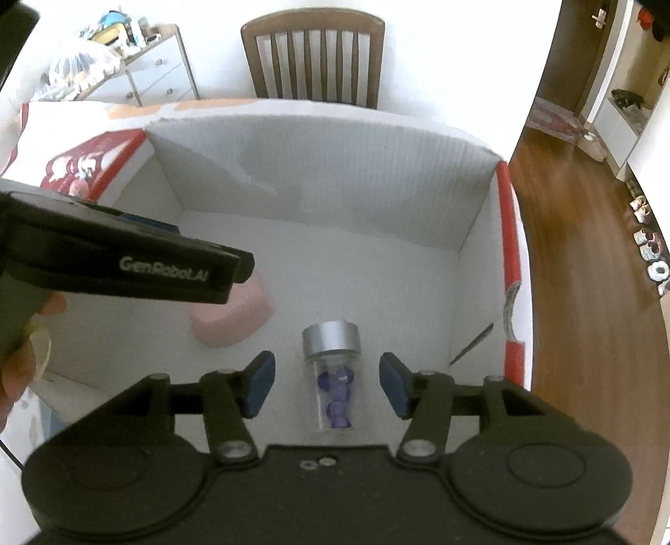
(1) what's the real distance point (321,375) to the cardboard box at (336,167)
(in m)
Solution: 0.146 meters.
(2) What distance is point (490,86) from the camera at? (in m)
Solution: 0.784 meters.
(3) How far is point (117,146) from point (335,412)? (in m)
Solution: 0.494 meters.
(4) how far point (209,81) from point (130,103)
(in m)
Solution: 0.390 meters.
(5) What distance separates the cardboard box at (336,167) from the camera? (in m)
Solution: 0.217 meters.
